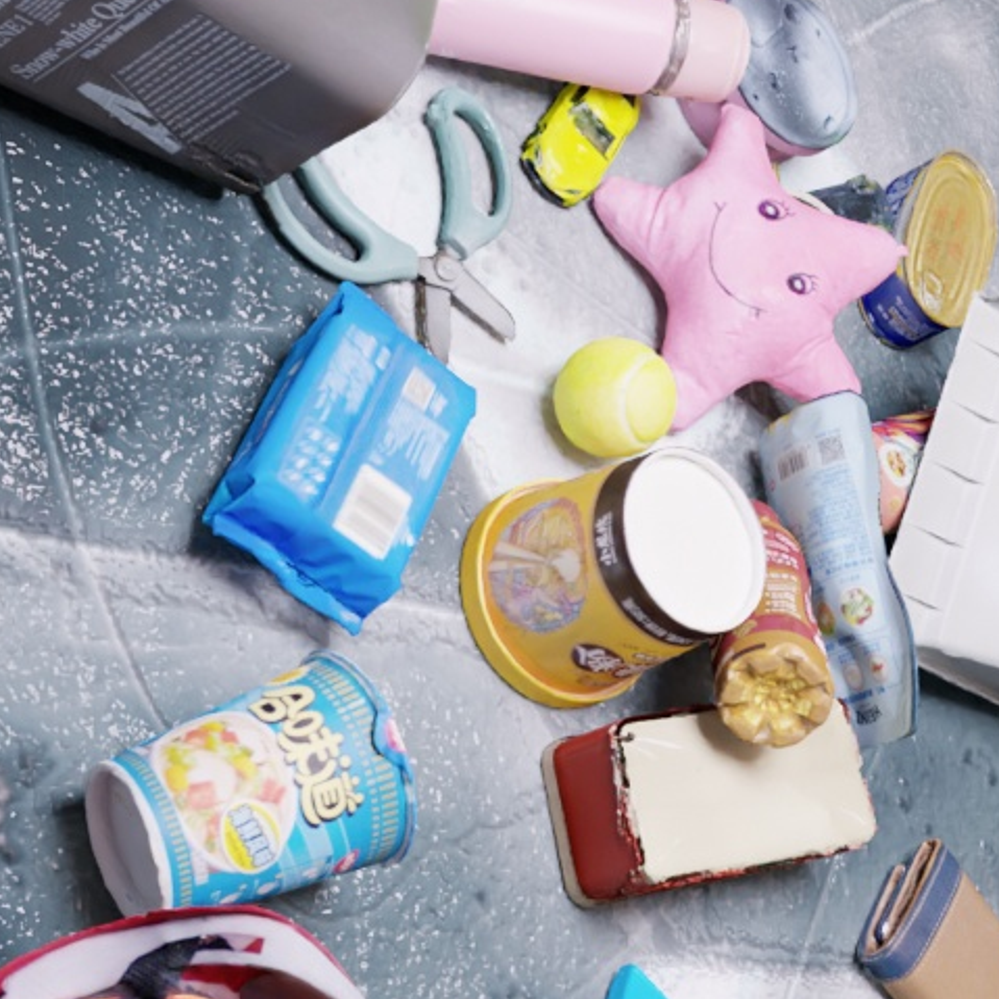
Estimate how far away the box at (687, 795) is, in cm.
96.8
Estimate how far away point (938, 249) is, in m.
1.238
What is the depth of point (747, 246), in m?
1.073
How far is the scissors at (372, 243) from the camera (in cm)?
99.6
